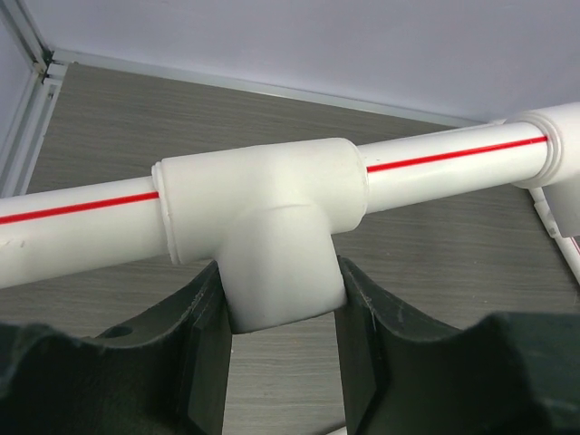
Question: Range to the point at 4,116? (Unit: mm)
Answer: 522 millimetres

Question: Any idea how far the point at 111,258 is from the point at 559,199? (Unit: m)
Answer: 0.180 metres

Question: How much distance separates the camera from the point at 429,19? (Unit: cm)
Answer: 51.7 centimetres

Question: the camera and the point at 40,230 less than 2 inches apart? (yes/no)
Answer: No

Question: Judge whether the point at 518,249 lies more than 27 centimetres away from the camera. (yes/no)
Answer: Yes

